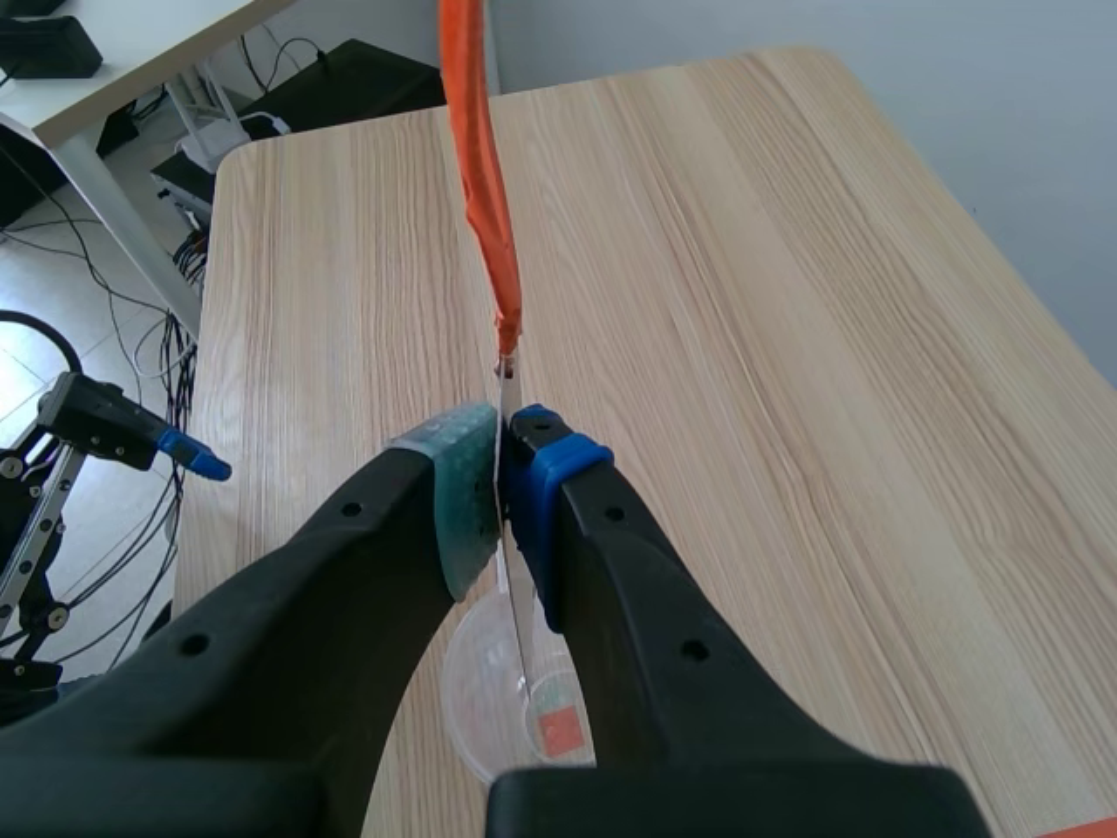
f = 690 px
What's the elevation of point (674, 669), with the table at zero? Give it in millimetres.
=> It's 317 millimetres up.
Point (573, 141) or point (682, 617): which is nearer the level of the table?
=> It's point (573, 141).
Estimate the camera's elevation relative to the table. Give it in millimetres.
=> It's 383 millimetres up.
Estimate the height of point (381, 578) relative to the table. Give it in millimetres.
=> Its height is 300 millimetres.
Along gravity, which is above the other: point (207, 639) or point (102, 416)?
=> Point (207, 639) is higher.
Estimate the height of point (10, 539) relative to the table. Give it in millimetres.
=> Its height is 94 millimetres.
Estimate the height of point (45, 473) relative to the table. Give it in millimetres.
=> It's 99 millimetres up.
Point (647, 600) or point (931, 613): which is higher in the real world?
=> Point (647, 600) is higher.
